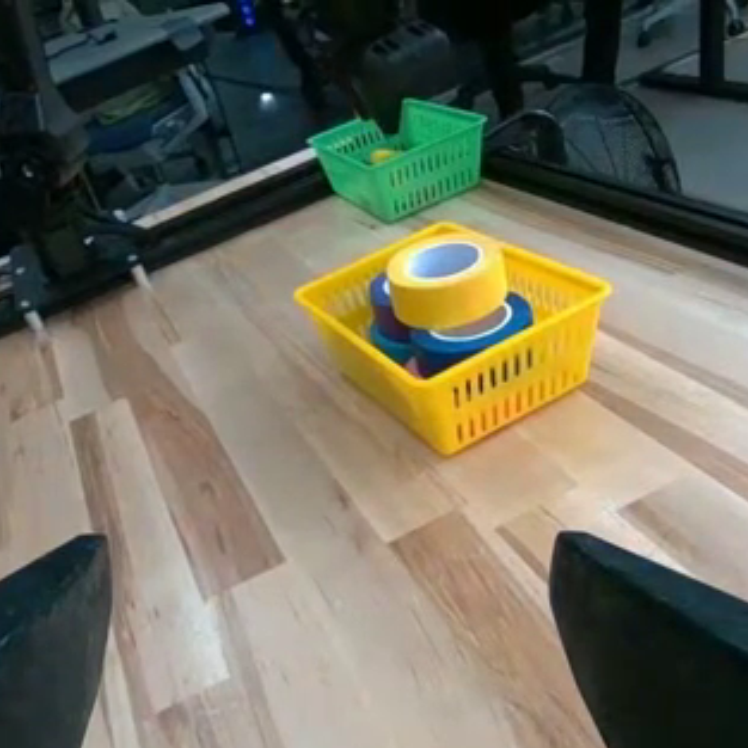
**Question:** which way does the green basket near (x=395, y=187) move in the image to get to the yellow basket near (x=460, y=405), up or down?
Options: down | up
**Answer:** down

**Question:** If someone dragged the green basket near (x=395, y=187) to the yellow basket near (x=460, y=405), would that drag bring the object closer to the camera or farther from it?
Options: closer | farther
**Answer:** closer

**Question:** Is the tape broader than 0.099 m?
Options: Yes | No
**Answer:** No

**Question:** Taking the tape as the reference, is the green basket near (x=395, y=187) farther or closer from the camera's point of view?
Options: farther | closer
**Answer:** farther

**Question:** To drag the tape across to the yellow basket near (x=460, y=405), does it go up or down in the image?
Options: up | down
**Answer:** down

